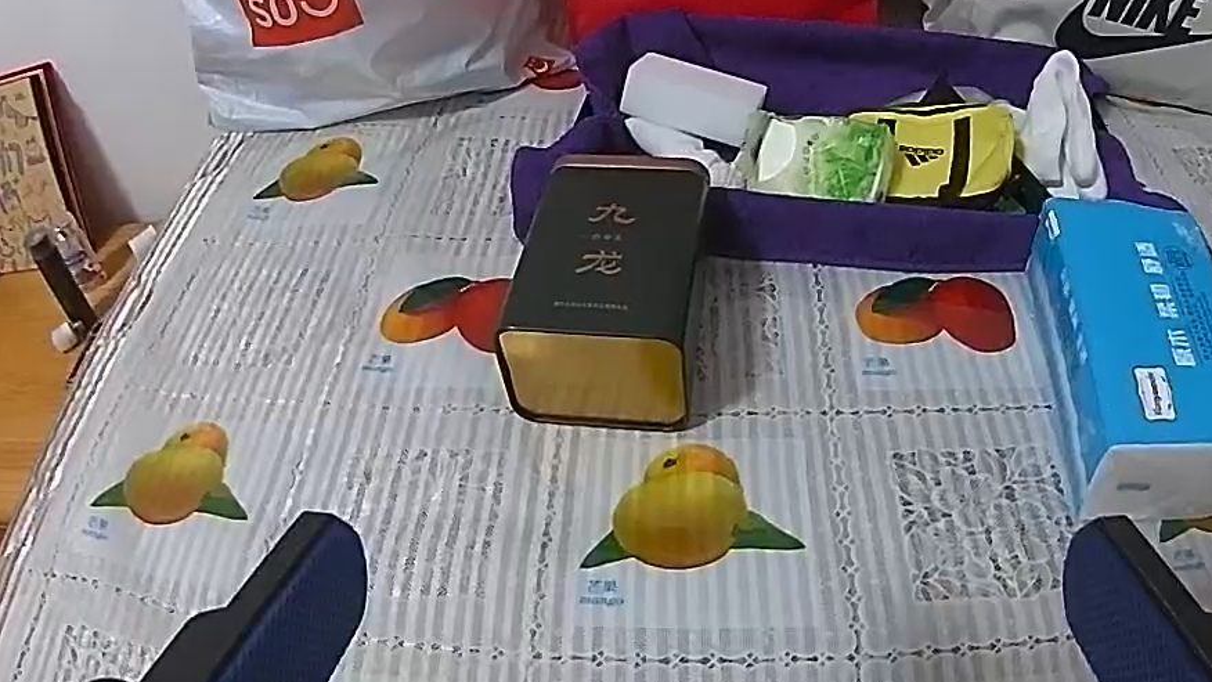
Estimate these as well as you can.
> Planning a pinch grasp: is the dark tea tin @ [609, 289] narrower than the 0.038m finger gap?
Nope.
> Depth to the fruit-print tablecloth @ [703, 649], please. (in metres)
0.300m.
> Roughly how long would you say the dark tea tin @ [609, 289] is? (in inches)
5.2in.
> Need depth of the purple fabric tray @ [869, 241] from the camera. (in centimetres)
44.3cm.
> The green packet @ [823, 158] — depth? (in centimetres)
45.9cm.
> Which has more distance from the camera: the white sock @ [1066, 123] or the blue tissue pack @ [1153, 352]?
The white sock.
